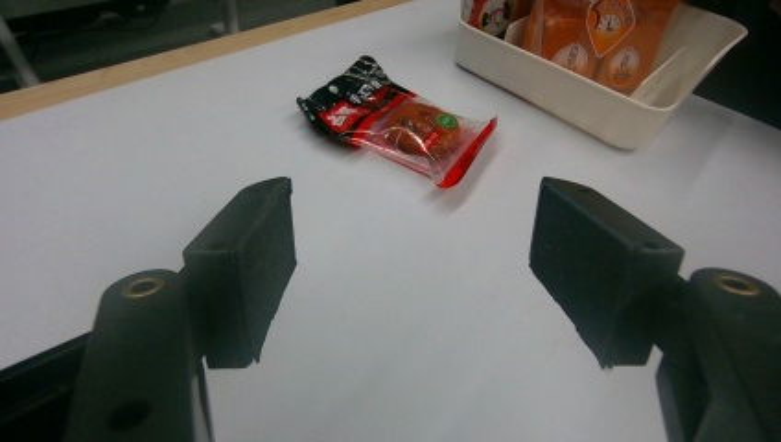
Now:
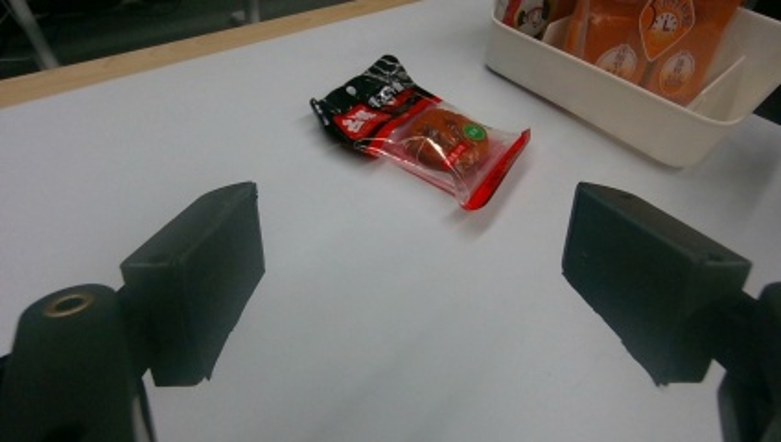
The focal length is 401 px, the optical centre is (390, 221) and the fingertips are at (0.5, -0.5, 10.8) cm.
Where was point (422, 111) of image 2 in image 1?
[399, 105]
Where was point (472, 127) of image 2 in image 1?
[444, 117]
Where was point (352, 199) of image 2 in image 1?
[340, 185]
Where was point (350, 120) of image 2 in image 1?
[333, 115]
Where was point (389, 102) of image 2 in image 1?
[369, 98]
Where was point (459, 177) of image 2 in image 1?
[435, 161]
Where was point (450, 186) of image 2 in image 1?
[426, 170]
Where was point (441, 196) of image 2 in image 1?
[418, 178]
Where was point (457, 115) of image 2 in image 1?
[431, 107]
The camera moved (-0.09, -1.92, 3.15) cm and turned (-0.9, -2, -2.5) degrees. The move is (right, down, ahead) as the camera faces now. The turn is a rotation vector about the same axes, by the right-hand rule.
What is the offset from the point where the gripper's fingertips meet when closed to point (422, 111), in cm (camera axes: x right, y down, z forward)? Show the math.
Same point in image 1: (399, 105)
Lens distortion: small
Corrected for the turn = (399, 105) rotated by (0.9, 2, 2.5) degrees = (418, 99)
Disparity in y = 99 − 111 = -12 px
Pixels from centre = 99 − 221 = -122 px
Depth = (focal length × move down − pixels from centre × move ahead) / disparity = (401 × (-1.92) − (-122) × 3.15) / (-12) = (-769.92 − (-384.3)) / (-12) = -385.62 / (-12) = 32.1 cm
Right of the camera = (x − centre x) × depth / focal length = (422 − 390) × 32.1 / 401 = 2.6 cm
Down from the camera = (y − centre y) × depth / focal length = (111 − 221) × 32.1 / 401 = -8.8 cm
From the fingertips = (right, down, depth) − fingertips = (2.6, -8.8, 32.1) − (0.5, -0.5, 10.8) = (2.1, -8.3, 21.3) cm
Between the fingers? no
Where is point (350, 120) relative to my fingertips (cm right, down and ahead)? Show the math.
Same point in image 1: (333, 115)
Lens distortion: small
Corrected for the turn = (333, 115) rotated by (0.9, 2, 2.5) degrees = (352, 107)
Disparity in y = 107 − 120 = -13 px
Pixels from centre = 107 − 221 = -114 px
Depth = (focal length × move down − pixels from centre × move ahead) / disparity = (401 × (-1.92) − (-114) × 3.15) / (-13) = (-769.92 − (-359.1)) / (-13) = -410.82 / (-13) = 31.6 cm
Right of the camera = (x − centre x) × depth / focal length = (350 − 390) × 31.6 / 401 = -3.2 cm
Down from the camera = (y − centre y) × depth / focal length = (120 − 221) × 31.6 / 401 = -8.0 cm
From the fingertips = (right, down, depth) − fingertips = (-3.2, -8.0, 31.6) − (0.5, -0.5, 10.8) = (-3.7, -7.5, 20.8) cm
Between the fingers? no
